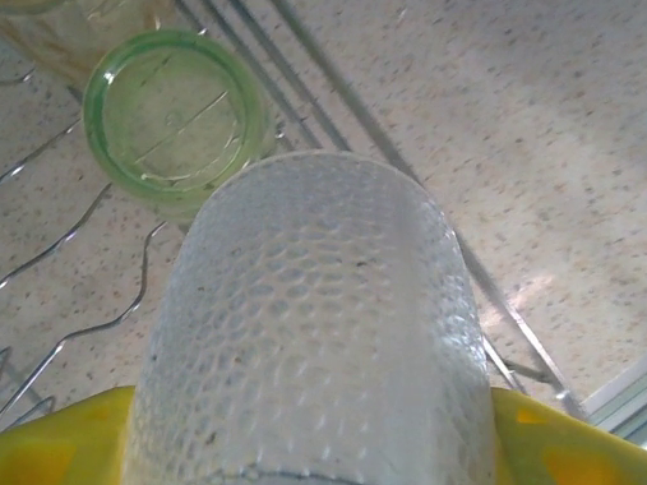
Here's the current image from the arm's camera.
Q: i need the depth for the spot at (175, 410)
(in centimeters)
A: approximately 6.4cm
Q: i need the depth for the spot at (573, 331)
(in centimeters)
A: approximately 28.3cm
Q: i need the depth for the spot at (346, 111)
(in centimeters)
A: approximately 25.9cm
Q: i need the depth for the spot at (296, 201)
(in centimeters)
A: approximately 8.6cm
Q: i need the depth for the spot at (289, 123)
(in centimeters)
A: approximately 25.6cm
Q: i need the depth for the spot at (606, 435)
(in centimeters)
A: approximately 7.2cm
